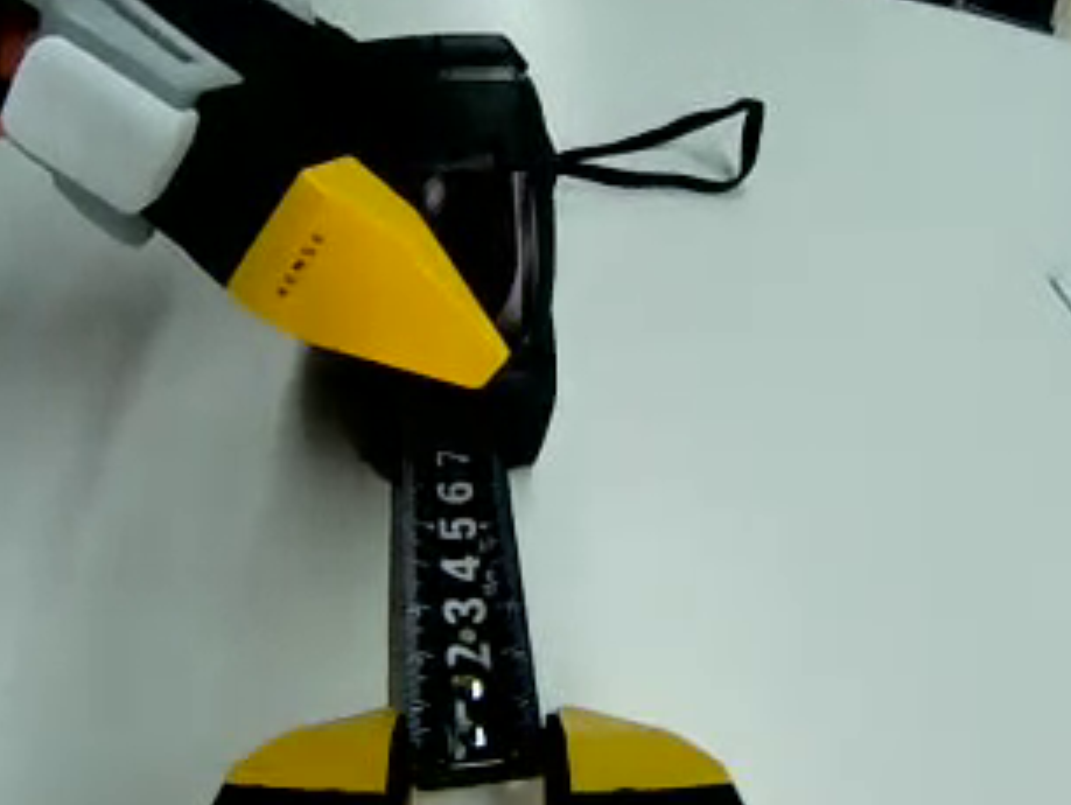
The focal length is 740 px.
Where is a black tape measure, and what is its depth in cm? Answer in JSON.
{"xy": [467, 705], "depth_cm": 11.2}
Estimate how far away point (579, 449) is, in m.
0.178
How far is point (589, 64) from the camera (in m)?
0.361
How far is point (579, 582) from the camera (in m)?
0.152
